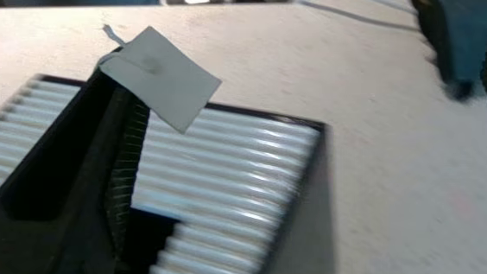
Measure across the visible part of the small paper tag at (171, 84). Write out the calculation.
Actual size ≈ 1.9 cm
Opposite edges: (124, 47), (201, 107)
Size in the image = √((201 - 124)² + (107 - 47)²) = 98 px
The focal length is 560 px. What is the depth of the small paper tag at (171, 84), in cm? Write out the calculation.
Depth = focal length × actual size / size in the image = 560 × 1.9 / 98 = 10.9 cm
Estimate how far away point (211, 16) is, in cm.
55.3
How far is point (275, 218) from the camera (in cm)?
17.3
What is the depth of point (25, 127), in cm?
22.1
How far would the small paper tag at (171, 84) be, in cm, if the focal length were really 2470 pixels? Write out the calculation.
Depth = focal length × actual size / size in the image = 2470 × 1.9 / 98 = 47.9 cm
